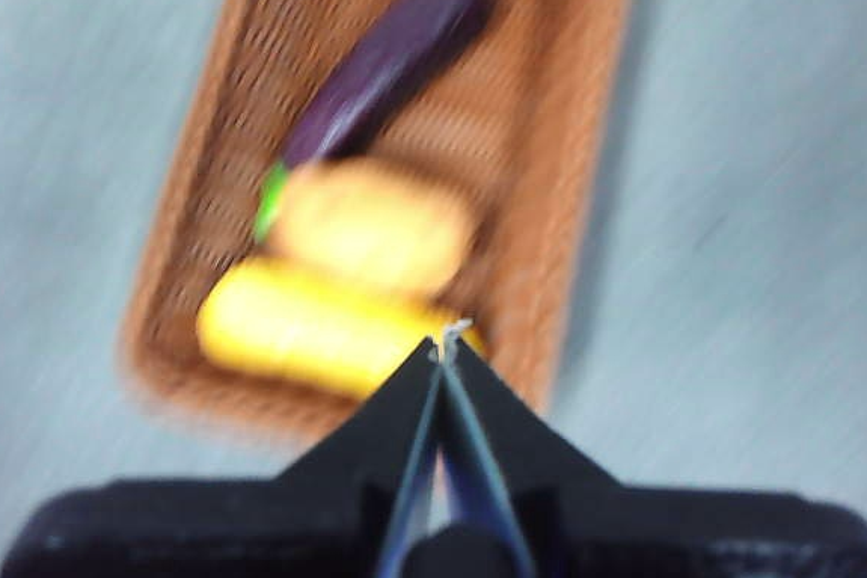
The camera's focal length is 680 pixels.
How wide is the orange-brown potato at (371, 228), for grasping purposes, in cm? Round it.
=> 5
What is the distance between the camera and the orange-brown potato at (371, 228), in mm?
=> 299
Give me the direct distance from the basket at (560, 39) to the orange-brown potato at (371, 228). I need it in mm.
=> 156
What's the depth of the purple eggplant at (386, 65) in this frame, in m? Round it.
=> 0.34
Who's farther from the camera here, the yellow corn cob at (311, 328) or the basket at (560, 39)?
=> basket
